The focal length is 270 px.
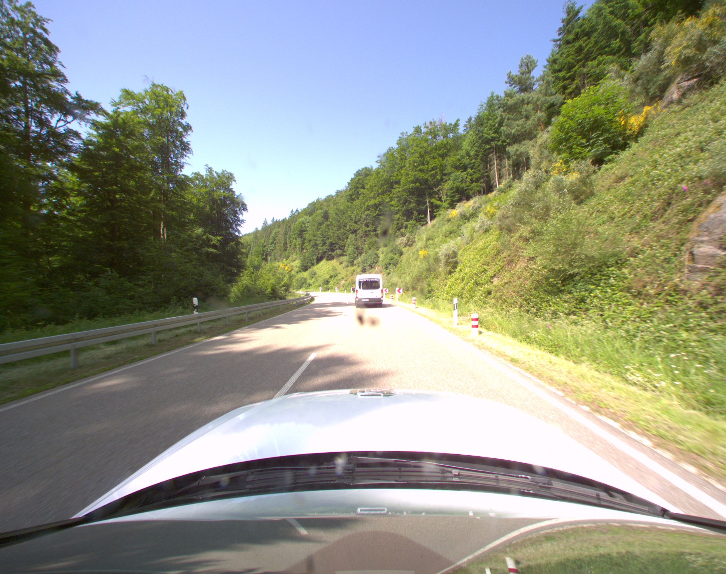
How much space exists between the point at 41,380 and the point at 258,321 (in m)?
8.30

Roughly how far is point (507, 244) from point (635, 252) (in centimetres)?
893

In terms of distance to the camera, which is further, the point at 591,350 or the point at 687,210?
the point at 687,210

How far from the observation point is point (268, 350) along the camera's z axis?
6813 millimetres

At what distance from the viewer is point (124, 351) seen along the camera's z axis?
679 cm

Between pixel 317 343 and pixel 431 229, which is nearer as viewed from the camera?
pixel 317 343

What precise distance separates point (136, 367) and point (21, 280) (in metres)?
7.41

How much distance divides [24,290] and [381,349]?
11.3m

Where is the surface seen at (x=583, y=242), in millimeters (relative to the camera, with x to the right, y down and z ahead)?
(6032, -1194, 7608)

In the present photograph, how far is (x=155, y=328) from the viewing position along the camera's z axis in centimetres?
739

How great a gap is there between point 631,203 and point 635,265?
3.29 metres

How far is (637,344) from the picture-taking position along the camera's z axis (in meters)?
5.53

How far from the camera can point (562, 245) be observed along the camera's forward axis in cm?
805

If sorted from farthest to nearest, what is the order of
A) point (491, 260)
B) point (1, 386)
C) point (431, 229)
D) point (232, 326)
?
point (431, 229) > point (491, 260) > point (232, 326) > point (1, 386)

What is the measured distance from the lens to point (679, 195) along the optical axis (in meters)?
6.84

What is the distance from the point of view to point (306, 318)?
46.1ft

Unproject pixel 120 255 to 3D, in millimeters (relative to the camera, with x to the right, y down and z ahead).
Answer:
(-22960, -2727, 25158)

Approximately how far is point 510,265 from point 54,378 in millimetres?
15822

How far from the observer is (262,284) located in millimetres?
30346

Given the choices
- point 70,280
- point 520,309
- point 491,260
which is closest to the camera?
point 520,309

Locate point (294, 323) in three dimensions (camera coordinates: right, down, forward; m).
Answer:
(-3.27, 1.67, 12.00)

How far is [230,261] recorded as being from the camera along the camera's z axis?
206 feet

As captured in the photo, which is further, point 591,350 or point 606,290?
point 606,290
